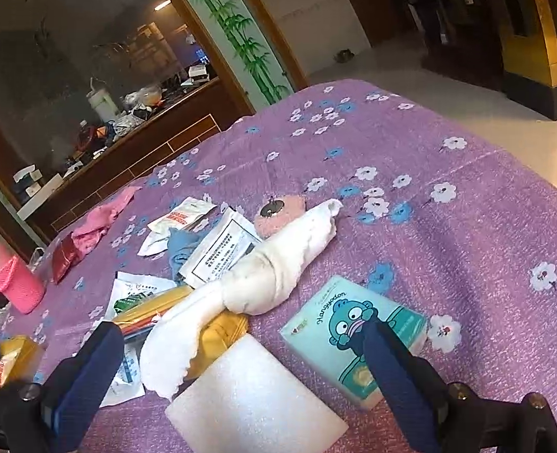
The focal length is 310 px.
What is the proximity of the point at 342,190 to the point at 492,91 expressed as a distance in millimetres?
2319

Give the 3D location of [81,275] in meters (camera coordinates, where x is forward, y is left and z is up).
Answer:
(0.451, 0.333, -0.082)

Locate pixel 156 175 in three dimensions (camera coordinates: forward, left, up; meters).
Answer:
(0.636, 0.262, 0.113)

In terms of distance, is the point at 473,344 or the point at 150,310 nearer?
the point at 473,344

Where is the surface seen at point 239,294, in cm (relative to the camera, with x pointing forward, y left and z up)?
(19.8, 2.5, -4.4)

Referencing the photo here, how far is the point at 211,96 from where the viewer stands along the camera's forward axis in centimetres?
111.1

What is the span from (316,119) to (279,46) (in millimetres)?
795

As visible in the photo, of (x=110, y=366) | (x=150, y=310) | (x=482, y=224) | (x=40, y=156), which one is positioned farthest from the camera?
(x=40, y=156)

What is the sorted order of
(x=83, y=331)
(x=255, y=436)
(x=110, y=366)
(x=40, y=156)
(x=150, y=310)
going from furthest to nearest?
(x=40, y=156) → (x=83, y=331) → (x=150, y=310) → (x=255, y=436) → (x=110, y=366)

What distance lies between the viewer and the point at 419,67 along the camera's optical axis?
2672mm

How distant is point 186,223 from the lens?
38.3cm

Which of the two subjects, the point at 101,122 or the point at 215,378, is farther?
the point at 101,122

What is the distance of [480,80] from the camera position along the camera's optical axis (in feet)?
6.07

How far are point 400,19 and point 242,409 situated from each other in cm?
509.6

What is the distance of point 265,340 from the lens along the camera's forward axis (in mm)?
205

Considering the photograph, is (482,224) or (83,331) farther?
(83,331)

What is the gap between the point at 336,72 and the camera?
11.856 feet

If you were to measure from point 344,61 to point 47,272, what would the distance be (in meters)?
4.41

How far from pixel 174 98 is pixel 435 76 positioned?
7.724 ft

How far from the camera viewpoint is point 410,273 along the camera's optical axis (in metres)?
0.19

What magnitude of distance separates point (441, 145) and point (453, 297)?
17.3cm

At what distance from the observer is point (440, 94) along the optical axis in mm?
2034

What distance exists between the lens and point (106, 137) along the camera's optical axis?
114.2cm
